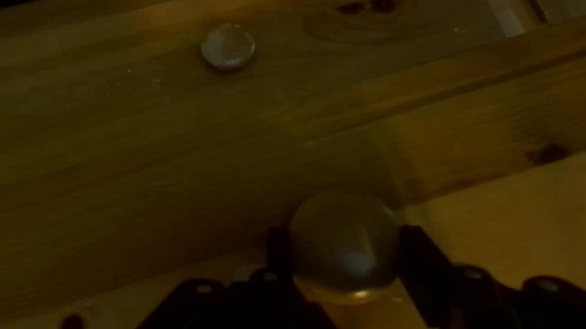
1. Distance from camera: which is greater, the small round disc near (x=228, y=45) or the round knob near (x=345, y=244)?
The small round disc is deeper.
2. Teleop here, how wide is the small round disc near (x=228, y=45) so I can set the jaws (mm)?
My estimate is 41 mm.
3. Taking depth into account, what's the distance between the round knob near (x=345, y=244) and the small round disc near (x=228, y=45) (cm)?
I get 24.9 cm.
